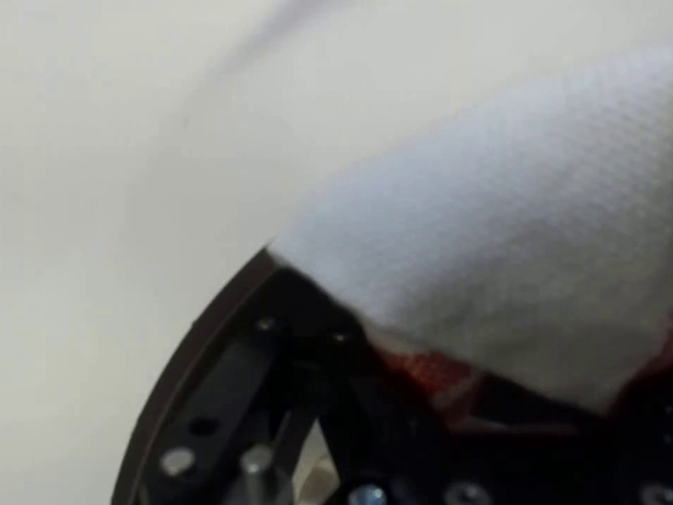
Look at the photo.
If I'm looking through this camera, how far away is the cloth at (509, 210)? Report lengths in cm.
It's 10.7 cm away.

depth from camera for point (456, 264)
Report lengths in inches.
The camera is 4.3 in from point (456, 264).

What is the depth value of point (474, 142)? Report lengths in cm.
Depth: 11.0 cm.

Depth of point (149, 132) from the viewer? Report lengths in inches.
It's about 7.8 in away.

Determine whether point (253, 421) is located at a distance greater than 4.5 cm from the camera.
yes

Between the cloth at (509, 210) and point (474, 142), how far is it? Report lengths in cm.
It comes to 1.6 cm.

